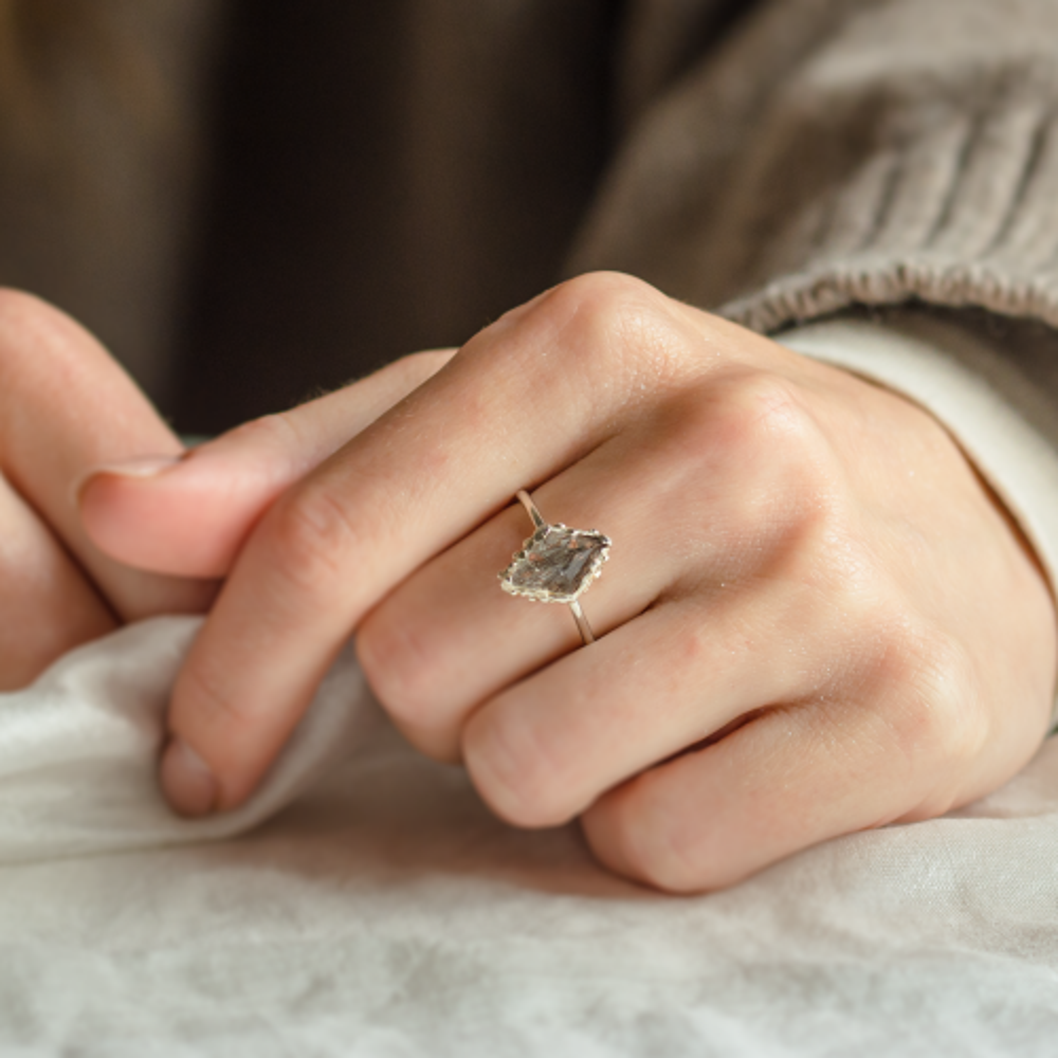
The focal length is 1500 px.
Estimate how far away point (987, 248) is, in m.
0.214
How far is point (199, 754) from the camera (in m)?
0.176
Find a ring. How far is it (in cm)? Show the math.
Pixel: (557, 566)
Endpoints: (519, 489), (593, 642)
Apparent span = sqrt((593 - 519)^2 + (642 - 489)^2) = 170 px
Physical span: about 1.8 cm
Distance = focal length * physical span / apparent span = 1500 * 1.8 / 170 = 15.9 cm
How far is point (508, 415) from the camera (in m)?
0.162
